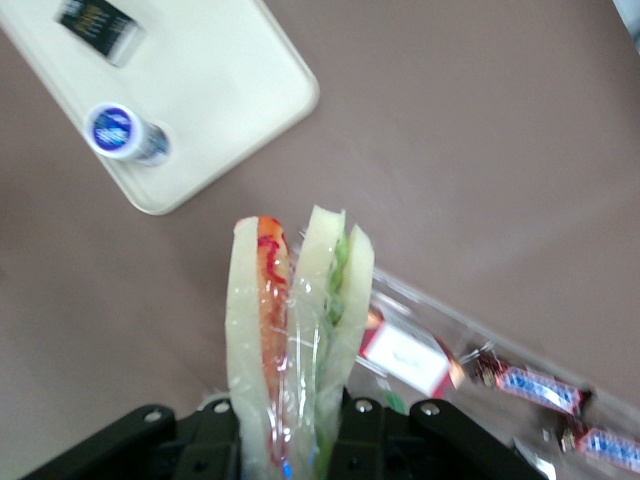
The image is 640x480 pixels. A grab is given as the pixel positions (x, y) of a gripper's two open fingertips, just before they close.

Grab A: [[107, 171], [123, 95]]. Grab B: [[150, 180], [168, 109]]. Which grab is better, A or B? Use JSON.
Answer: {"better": "A", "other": "slips"}

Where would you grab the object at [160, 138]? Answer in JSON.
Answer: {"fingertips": [[114, 168], [141, 105]]}

